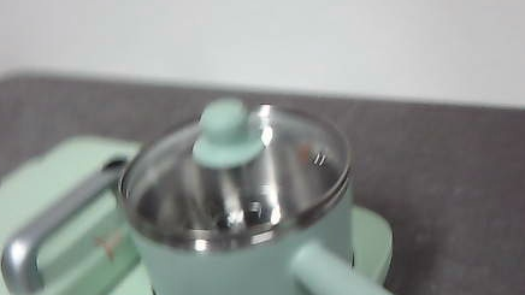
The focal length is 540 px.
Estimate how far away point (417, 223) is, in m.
0.52
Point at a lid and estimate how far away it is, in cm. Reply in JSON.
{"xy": [239, 177], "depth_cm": 35.4}
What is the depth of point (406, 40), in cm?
70.0
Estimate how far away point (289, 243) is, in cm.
32.0
